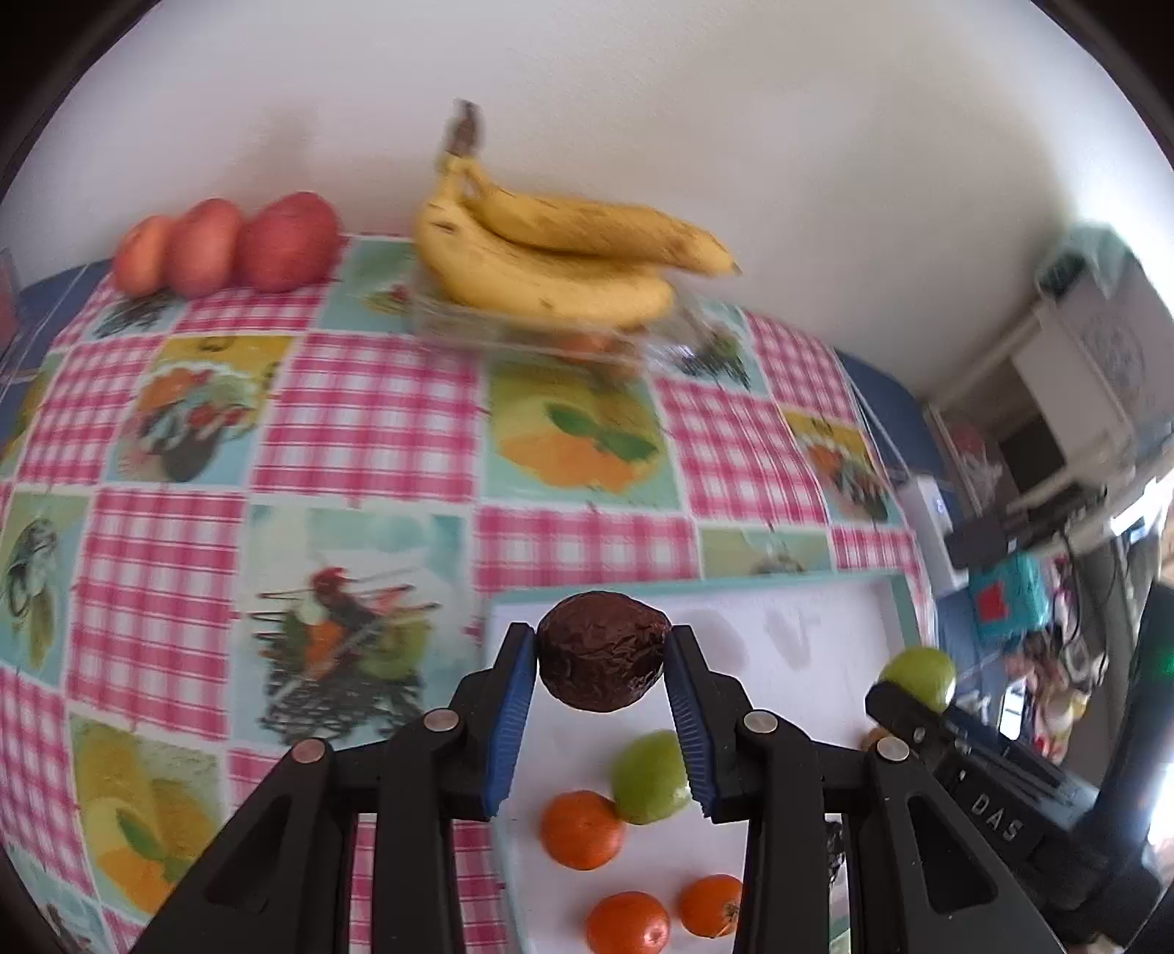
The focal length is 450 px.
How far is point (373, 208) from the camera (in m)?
0.279
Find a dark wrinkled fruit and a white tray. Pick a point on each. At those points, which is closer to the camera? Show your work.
Dark wrinkled fruit: at (600, 649), depth: about 11.1 cm
White tray: at (808, 632), depth: about 26.2 cm
Depths: 11.1 < 26.2
Answer: dark wrinkled fruit
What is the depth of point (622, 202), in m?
0.312
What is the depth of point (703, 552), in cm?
25.7
